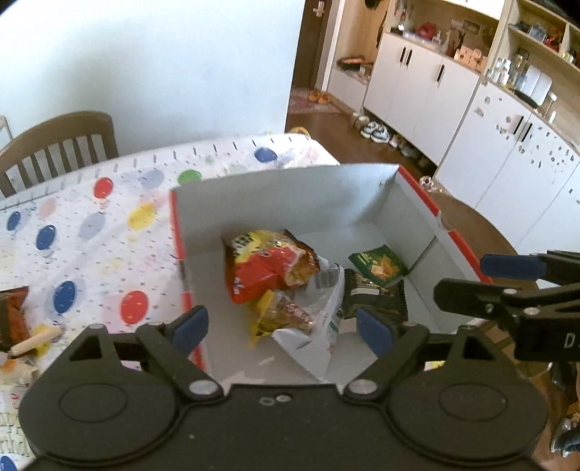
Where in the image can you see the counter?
(91, 232)

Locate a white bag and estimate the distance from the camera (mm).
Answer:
[326,326], 241 mm

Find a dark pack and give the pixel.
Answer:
[373,294]

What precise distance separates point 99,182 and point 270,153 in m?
0.306

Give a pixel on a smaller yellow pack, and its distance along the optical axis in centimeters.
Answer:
(286, 315), 23.3 centimeters

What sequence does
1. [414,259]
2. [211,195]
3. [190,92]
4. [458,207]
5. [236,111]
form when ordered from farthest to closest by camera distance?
1. [236,111]
2. [190,92]
3. [458,207]
4. [414,259]
5. [211,195]

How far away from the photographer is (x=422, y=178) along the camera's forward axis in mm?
1668

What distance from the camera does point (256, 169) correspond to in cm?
42.7

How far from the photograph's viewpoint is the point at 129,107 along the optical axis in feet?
2.719

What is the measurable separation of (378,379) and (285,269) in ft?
0.622

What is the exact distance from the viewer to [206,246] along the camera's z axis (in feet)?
1.016

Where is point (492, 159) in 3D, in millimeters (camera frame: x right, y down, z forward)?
(1280, -544, 1244)

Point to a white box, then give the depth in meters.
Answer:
[363,196], 0.336 meters

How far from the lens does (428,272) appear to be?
29.5 cm

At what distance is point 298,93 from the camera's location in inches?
98.78

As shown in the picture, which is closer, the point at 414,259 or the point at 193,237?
the point at 193,237

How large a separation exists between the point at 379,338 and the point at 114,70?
111.2 cm

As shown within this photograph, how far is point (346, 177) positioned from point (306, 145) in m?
0.225

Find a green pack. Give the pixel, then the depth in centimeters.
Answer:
(379, 266), 29.6 centimeters

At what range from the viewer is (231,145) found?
47.2 cm

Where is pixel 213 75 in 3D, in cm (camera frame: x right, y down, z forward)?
(-28.4, -68.2, 89.2)

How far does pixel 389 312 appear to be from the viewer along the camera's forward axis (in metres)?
0.236

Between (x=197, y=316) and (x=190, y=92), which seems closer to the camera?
(x=197, y=316)
